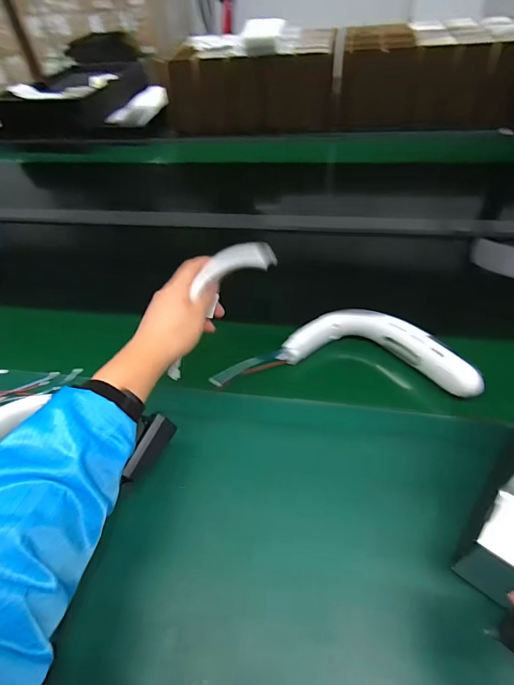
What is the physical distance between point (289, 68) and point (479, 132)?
0.534 meters

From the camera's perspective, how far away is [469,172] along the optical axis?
1.111 metres

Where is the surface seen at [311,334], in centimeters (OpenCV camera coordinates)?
(7.4, -1.1, 52.8)

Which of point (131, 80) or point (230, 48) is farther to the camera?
point (131, 80)

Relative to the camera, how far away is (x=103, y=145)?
1277 millimetres

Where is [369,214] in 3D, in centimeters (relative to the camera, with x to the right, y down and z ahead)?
(36.5, -41.4, 125.4)

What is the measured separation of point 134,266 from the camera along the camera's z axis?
106.7cm

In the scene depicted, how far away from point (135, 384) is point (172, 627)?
0.757 feet

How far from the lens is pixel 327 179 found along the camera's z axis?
122.8 centimetres

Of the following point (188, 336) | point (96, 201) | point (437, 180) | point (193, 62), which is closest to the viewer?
point (188, 336)

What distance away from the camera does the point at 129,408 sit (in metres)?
0.353

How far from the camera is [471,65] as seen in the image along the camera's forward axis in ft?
3.125

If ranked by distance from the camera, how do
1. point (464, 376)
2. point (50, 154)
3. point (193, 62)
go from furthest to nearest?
point (50, 154) > point (193, 62) > point (464, 376)

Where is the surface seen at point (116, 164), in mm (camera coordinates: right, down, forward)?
(-488, -619, 1343)

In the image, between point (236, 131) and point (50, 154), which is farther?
point (50, 154)

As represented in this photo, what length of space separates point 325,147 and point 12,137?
0.990 metres

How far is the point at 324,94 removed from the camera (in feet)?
3.519

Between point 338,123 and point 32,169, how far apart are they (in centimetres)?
103.9

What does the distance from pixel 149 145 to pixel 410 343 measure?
109.0 cm

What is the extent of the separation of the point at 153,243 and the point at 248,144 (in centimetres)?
43.2

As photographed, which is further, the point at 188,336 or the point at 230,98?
the point at 230,98

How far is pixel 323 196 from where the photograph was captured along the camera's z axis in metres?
1.254

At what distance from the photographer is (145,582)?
0.375 m
